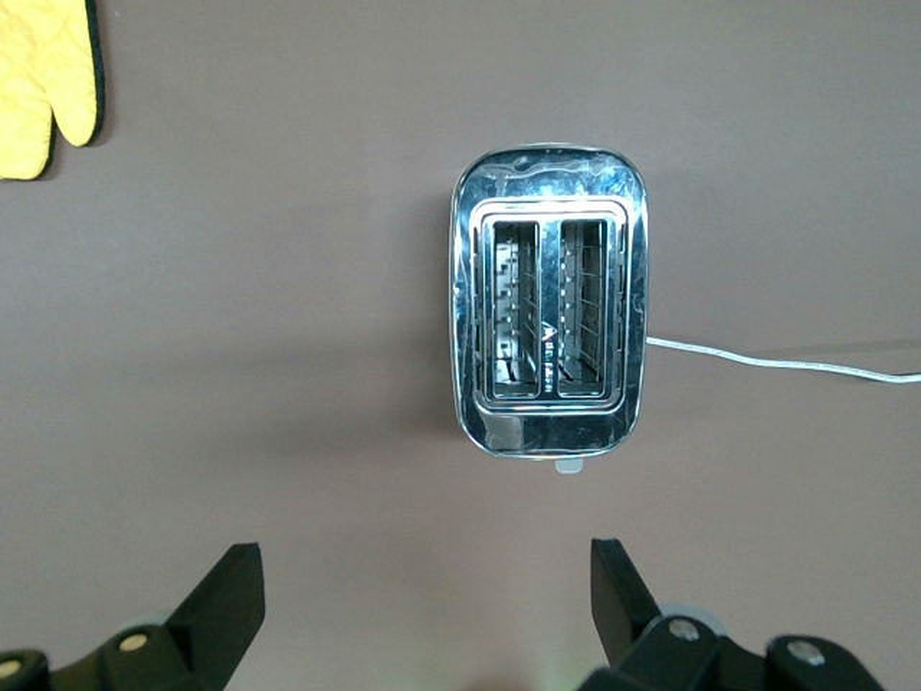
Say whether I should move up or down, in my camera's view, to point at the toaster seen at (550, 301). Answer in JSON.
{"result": "up"}
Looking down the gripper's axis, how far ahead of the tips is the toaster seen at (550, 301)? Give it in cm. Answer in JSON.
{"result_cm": 28.1}
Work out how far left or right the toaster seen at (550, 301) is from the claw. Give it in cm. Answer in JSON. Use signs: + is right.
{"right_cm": 8.1}
